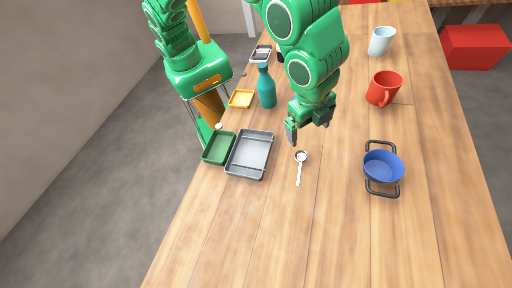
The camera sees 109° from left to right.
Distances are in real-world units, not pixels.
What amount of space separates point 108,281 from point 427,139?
6.341 ft

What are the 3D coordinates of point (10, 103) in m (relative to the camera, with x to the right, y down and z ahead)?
(-2.017, -0.333, 1.515)

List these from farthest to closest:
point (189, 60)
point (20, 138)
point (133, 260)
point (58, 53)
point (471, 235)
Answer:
point (58, 53) > point (20, 138) > point (133, 260) > point (189, 60) > point (471, 235)

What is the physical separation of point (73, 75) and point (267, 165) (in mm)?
2389

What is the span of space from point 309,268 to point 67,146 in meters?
2.55

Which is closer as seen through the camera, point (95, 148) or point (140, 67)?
point (95, 148)

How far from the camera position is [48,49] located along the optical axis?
5.491 feet

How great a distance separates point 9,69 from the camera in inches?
58.44

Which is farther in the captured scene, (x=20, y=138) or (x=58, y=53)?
(x=58, y=53)

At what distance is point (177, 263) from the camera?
509 millimetres

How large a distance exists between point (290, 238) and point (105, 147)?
7.385 ft

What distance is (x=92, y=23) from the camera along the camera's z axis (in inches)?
76.78

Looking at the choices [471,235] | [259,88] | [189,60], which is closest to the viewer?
[471,235]

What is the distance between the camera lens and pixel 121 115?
2.20 meters

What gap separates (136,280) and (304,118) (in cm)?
156.4

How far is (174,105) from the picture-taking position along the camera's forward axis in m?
2.12

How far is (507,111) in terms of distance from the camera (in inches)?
54.36

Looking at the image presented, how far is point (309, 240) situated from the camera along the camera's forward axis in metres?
0.48

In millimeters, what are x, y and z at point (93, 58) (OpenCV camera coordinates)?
(-1767, -930, 2005)

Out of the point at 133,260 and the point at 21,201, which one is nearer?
the point at 133,260

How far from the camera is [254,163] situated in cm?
62.7

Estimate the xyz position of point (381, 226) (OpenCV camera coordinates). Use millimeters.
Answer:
(319, 210, 469)

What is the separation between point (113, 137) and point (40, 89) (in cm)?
67.1
